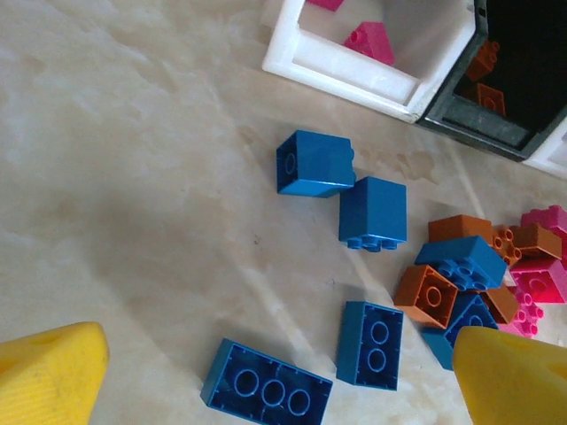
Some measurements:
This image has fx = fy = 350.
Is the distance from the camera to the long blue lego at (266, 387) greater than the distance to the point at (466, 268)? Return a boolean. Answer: false
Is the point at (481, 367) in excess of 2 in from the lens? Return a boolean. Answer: true
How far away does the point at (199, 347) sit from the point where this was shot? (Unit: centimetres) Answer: 19.0 cm
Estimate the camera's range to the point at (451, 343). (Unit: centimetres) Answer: 23.0 cm
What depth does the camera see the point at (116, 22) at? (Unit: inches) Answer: 8.2 in
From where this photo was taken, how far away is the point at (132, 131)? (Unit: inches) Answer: 7.9 in
